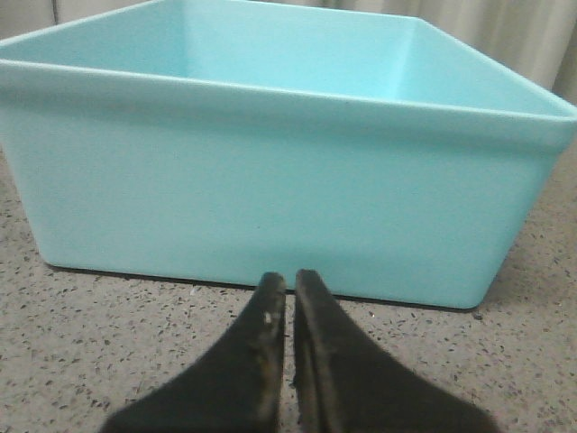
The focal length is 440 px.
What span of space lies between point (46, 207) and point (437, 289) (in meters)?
0.184

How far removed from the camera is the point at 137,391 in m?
0.172

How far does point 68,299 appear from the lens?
0.684 feet

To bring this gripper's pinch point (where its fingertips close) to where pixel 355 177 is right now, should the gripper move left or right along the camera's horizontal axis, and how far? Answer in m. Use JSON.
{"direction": "right", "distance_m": 0.028}

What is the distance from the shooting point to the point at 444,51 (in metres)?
0.335

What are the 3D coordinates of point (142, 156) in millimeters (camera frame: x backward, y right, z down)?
(-182, -60, -17)

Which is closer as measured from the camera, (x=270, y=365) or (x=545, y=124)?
(x=270, y=365)

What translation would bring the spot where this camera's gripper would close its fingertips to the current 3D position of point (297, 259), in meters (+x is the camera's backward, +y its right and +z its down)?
(-0.092, 0.005, -0.004)

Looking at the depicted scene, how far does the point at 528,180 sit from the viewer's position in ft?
0.584

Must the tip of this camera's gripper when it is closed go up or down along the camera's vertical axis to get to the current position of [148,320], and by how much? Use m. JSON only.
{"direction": "down", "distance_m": 0.022}

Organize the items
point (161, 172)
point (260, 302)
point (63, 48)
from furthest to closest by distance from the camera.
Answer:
point (63, 48) > point (161, 172) > point (260, 302)

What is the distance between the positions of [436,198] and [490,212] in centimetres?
2.4

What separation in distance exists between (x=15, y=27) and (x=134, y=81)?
0.575 m

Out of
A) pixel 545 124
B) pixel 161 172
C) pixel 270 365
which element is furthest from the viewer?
pixel 161 172

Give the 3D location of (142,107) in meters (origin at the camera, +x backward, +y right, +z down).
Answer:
(-0.170, -0.056, -0.035)

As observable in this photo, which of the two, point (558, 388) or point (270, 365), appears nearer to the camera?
point (270, 365)

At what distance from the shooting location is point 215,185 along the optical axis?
18.8cm

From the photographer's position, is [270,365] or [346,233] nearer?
[270,365]

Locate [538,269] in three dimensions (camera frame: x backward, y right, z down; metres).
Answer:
(-0.266, 0.148, 0.042)

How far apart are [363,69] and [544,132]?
310 millimetres

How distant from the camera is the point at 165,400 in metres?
0.056

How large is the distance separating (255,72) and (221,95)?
1.017 feet

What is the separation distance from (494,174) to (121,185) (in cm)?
15.4

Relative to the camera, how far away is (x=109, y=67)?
28.8 centimetres

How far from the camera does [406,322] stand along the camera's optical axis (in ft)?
0.710

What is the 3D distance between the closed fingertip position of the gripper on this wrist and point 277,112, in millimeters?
84

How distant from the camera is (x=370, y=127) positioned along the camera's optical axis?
16.9 centimetres
